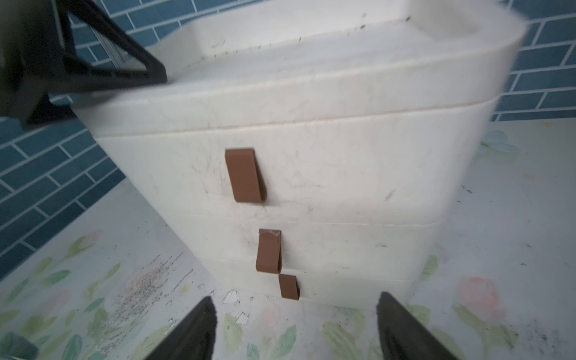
**quick q: pixel 408,146 under 40 millimetres from the cam? Write 1 for yes and 0 for no.**
0

**How far back from the lens is pixel 449,195? Reply in plain English.**
Depth: 129 millimetres.

**How far is pixel 212,163 from me, looking through this camera? Reply in plain English.**
Around 145 millimetres.

**In this picture, how far from the camera is pixel 479,322? Reply in plain English.**
Roughly 219 millimetres from the viewpoint.

**Pixel 132,223 — depth? Reply in plain English.**
Pixel 132,223 sits about 445 millimetres away.

